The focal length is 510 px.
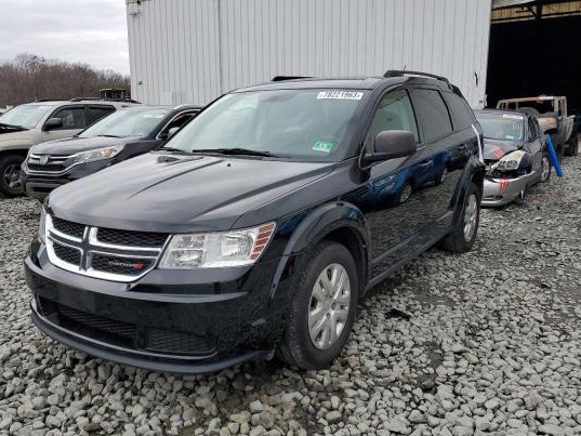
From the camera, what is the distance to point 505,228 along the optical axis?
6668 millimetres

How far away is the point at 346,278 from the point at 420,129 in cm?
171

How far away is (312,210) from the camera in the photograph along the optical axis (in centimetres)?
275

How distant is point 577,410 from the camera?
272cm

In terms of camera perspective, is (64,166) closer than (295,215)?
No

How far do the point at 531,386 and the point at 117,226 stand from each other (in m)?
2.45

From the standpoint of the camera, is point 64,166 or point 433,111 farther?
point 64,166

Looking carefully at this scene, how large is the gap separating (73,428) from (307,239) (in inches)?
59.8

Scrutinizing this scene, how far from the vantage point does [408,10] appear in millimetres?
14391

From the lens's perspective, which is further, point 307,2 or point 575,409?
point 307,2

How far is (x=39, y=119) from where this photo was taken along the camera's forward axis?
891 cm

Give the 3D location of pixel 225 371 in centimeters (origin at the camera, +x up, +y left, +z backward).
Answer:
(-90, 38, -296)

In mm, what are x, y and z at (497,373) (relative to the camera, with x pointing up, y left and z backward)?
(-932, -1233, -3084)

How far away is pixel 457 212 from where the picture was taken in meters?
4.95

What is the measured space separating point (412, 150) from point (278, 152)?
86 cm

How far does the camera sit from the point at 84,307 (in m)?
2.50

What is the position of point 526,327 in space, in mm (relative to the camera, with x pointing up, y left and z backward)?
(-786, -1692, -3720)

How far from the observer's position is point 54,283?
2.60 meters

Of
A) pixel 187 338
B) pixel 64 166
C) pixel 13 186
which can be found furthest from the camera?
pixel 13 186

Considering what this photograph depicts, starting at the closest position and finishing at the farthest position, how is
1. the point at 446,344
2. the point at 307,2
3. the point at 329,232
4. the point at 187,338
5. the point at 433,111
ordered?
the point at 187,338, the point at 329,232, the point at 446,344, the point at 433,111, the point at 307,2

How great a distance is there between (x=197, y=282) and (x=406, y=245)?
6.81ft

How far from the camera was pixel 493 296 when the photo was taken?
4.29 meters

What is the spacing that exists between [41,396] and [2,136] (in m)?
6.81
